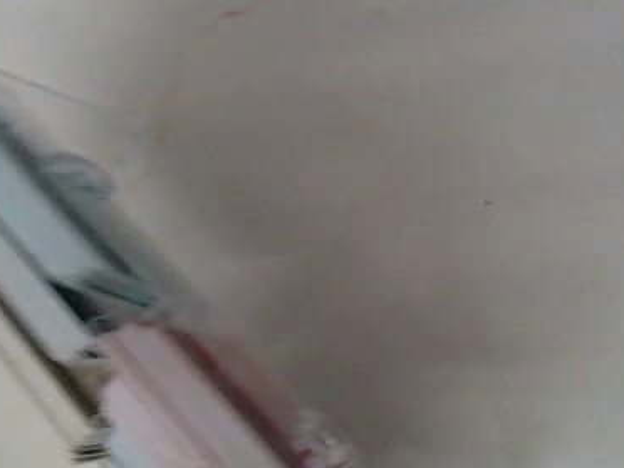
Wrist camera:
the point at (453, 203) distance from lens: 0.227m
the point at (195, 163) distance from lens: 0.263m
the point at (494, 213) distance from lens: 0.222m
the point at (182, 140) distance from lens: 0.265m
the point at (470, 408) distance from lens: 0.221m
